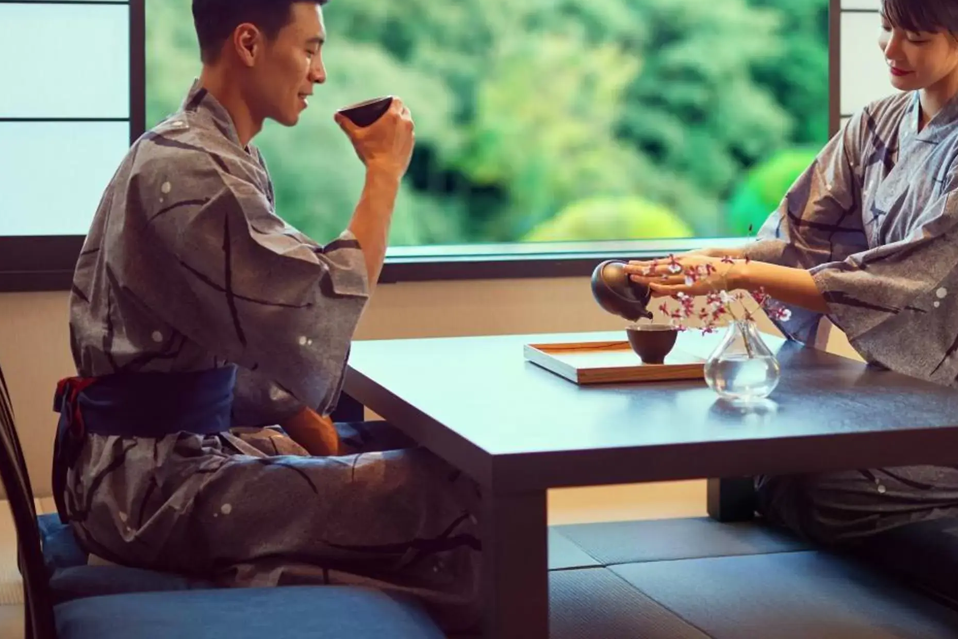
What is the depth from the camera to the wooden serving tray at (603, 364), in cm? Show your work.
Opposite edges: (533, 364), (703, 357)
Real size across the view ≈ 28.2 cm
Apparent size = √((703 - 533)² + (364 - 357)²) = 170 px
Focal length ≈ 1570 px
Depth = focal length · real size / apparent size = 1570 · 28.2 / 170 = 260.4 cm
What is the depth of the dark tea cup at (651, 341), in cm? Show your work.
Opposite edges: (626, 335), (678, 335)
Real size across the view ≈ 8.5 cm
Apparent size = 678 - 626 = 52 px
Depth = focal length · real size / apparent size = 1570 · 8.5 / 52 = 256.6 cm
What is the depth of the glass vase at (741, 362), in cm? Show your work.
Opposite edges: (741, 319), (742, 404)
Real size across the view ≈ 12.4 cm
Apparent size = √((742 - 741)² + (404 - 319)²) = 85 px
Depth = focal length · real size / apparent size = 1570 · 12.4 / 85 = 229.0 cm
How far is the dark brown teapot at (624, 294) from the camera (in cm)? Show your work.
Opposite edges: (598, 264), (645, 318)
Real size across the view ≈ 12.4 cm
Apparent size = √((645 - 598)² + (318 - 264)²) = 72 px
Depth = focal length · real size / apparent size = 1570 · 12.4 / 72 = 270.4 cm
